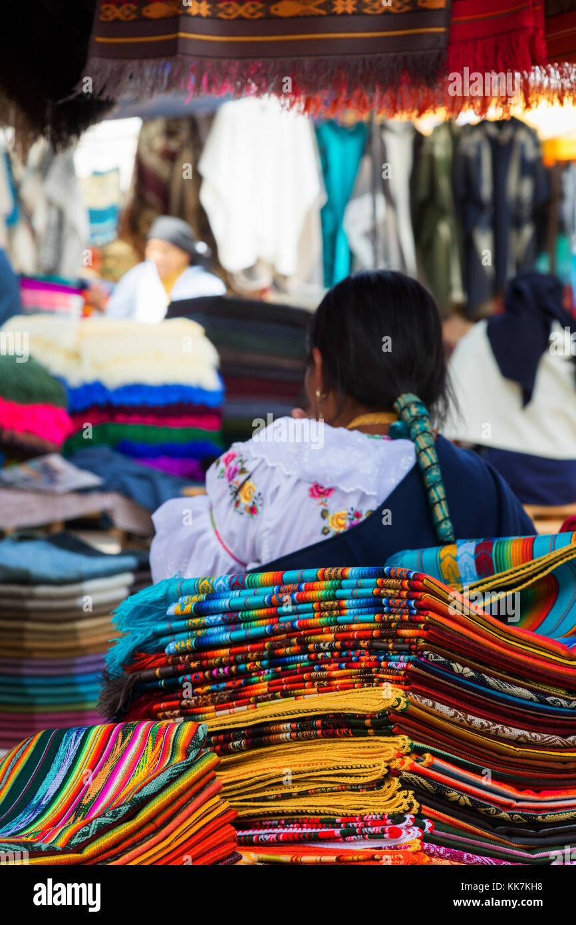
Input: How far is the woman with dark hair near (345, 454) from me, looking through this camera?
Output: 2.42m
Input: Tell me how far it is between the beaded hair wrap near (426, 459) and the white embroidered blouse near (277, 498).
Output: 0.25m
Input: How much distance separates the camera from the white embroidered blouse near (277, 498)?
Output: 2.40m
